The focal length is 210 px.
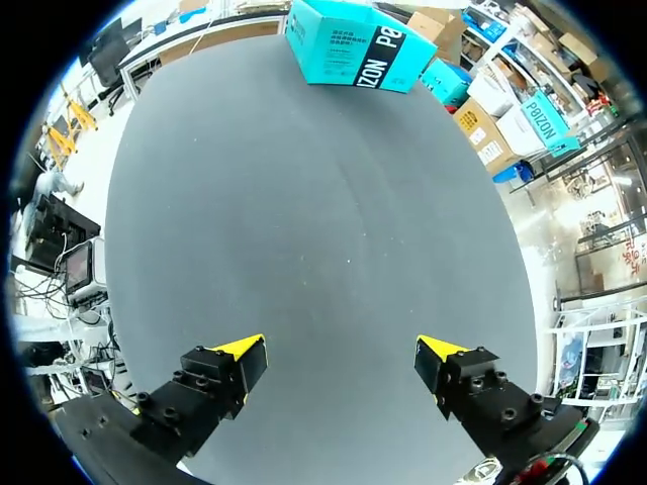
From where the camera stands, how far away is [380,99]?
0.32 metres

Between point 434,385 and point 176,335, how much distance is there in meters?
0.23

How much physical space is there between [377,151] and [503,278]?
1.016 feet

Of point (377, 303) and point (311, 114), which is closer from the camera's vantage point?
point (377, 303)

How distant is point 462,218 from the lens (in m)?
0.29

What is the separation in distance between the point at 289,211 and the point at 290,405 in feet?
0.69

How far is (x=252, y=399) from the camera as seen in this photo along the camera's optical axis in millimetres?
172

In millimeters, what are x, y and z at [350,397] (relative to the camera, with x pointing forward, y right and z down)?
(197, 14, 154)

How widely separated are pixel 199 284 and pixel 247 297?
5.5 centimetres

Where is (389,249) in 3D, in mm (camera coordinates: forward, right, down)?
(246, 62, -10)

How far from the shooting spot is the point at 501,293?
28.7 cm

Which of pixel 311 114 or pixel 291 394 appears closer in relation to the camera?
pixel 291 394

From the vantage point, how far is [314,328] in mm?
206

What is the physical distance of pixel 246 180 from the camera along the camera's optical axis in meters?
0.22

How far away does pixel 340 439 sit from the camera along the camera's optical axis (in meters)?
0.18

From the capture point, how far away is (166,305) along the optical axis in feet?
0.56

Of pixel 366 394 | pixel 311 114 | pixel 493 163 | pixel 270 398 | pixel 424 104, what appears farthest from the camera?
pixel 493 163

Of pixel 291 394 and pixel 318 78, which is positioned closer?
pixel 291 394

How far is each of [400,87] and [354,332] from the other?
464 mm

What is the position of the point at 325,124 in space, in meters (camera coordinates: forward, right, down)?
(0.268, -0.018, -0.194)

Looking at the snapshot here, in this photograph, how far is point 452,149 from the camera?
334mm

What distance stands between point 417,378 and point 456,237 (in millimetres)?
204

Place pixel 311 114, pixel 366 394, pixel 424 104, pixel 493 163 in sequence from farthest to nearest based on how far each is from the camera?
pixel 493 163, pixel 424 104, pixel 311 114, pixel 366 394
